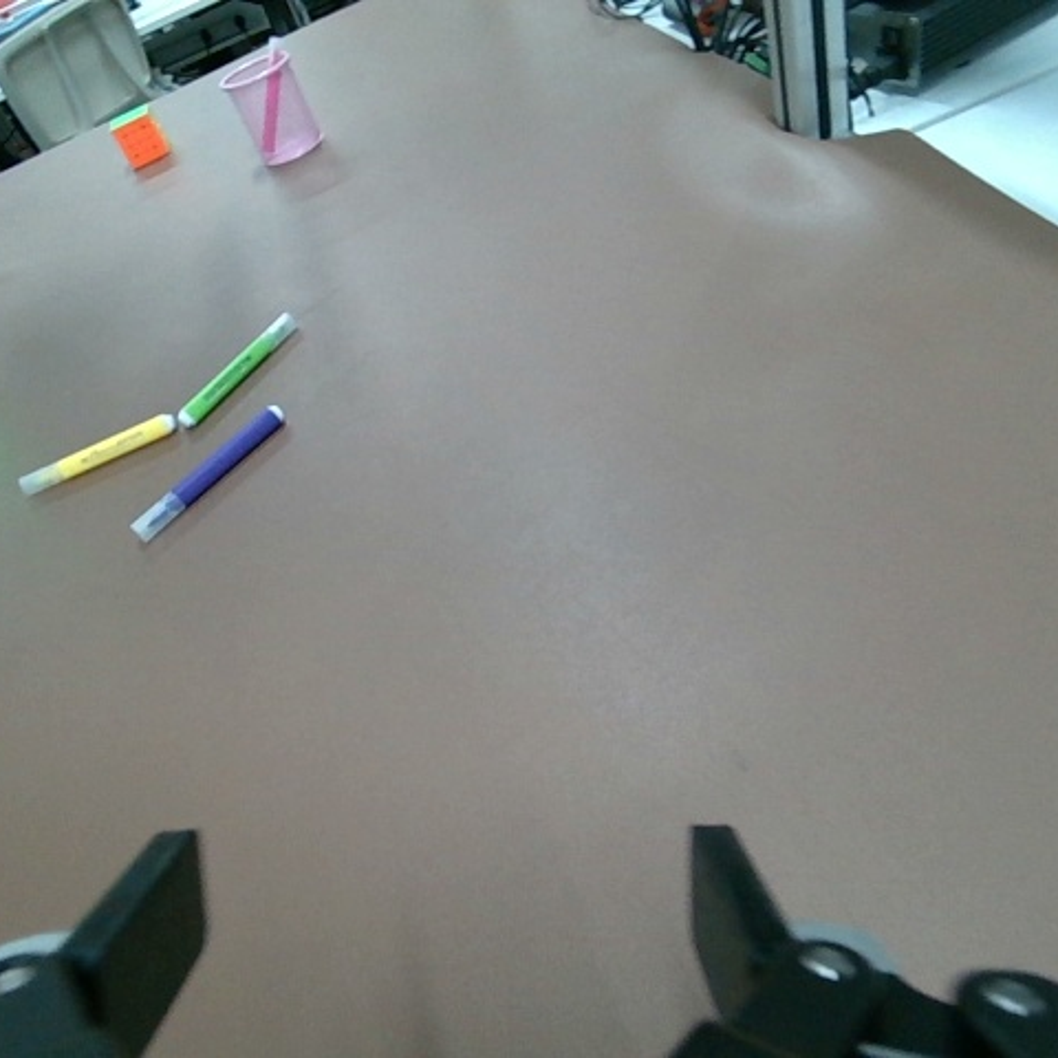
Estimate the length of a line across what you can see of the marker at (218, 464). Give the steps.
Actual size: about 13.0 cm
Edges: (136, 535), (280, 412)
Apparent size = sqrt((280 - 136)^2 + (535 - 412)^2) = 189 px
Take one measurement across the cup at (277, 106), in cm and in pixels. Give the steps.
Actual size: about 7.5 cm
Edges: (245, 125), (301, 93)
Apparent size = sqrt((301 - 245)^2 + (125 - 93)^2) = 64 px
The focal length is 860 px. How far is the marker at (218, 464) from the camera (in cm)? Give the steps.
Depth = focal length * actual size / apparent size = 860 * 13.0 / 189 = 59.2 cm
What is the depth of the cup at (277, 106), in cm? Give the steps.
Depth = focal length * actual size / apparent size = 860 * 7.5 / 64 = 100.8 cm
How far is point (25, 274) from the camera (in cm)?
106.2
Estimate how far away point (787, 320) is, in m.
0.515
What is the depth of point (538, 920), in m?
0.318
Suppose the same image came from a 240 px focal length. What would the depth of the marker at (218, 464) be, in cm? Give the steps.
Depth = focal length * actual size / apparent size = 240 * 13.0 / 189 = 16.5 cm
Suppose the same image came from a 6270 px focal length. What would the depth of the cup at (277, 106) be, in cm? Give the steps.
Depth = focal length * actual size / apparent size = 6270 * 7.5 / 64 = 734.8 cm
